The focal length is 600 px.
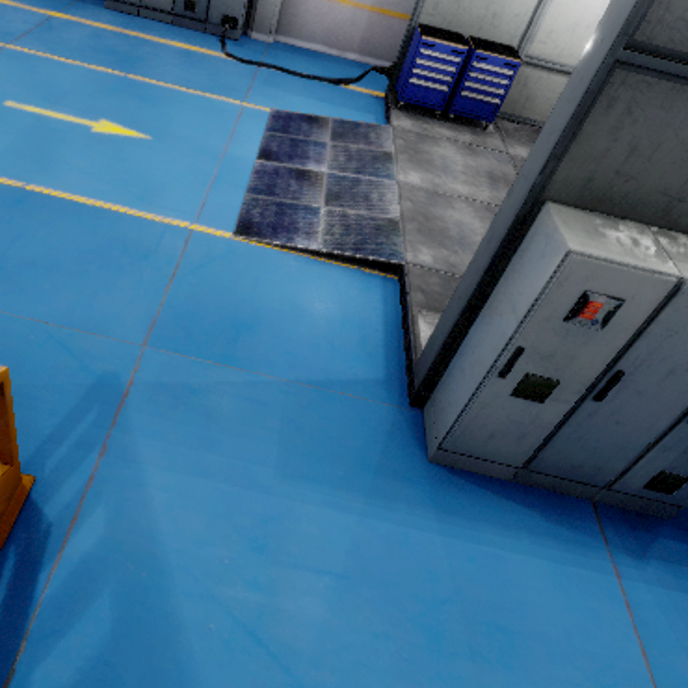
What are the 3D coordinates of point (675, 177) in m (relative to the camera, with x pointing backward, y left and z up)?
(-4.17, -2.08, 1.08)

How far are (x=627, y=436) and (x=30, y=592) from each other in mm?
4291

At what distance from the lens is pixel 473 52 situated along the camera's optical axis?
32.7ft

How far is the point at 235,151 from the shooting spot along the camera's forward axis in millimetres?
8252

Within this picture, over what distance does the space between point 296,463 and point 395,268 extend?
120 inches

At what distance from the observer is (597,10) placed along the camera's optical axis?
10.4 metres

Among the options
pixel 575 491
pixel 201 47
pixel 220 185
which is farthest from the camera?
pixel 201 47

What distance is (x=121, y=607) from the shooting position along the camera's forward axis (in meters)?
3.57

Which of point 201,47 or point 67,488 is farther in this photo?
point 201,47

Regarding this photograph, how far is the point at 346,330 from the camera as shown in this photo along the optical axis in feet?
20.1

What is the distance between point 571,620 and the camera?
4573 mm

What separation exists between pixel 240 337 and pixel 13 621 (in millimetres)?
2994

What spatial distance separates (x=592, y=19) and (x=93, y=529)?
11.0 m

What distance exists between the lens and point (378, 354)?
600cm

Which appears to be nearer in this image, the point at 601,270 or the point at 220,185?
the point at 601,270

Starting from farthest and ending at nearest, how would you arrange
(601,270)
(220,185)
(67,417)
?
(220,185)
(67,417)
(601,270)

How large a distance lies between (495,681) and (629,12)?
4039 millimetres

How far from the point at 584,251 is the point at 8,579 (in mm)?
4023

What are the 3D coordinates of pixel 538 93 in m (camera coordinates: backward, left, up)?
(-11.32, -3.42, 4.56)

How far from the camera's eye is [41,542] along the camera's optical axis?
367cm

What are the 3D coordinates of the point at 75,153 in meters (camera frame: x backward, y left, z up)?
(-7.06, 3.45, 2.44)

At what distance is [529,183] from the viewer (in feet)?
13.8

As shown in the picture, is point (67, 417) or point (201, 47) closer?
point (67, 417)
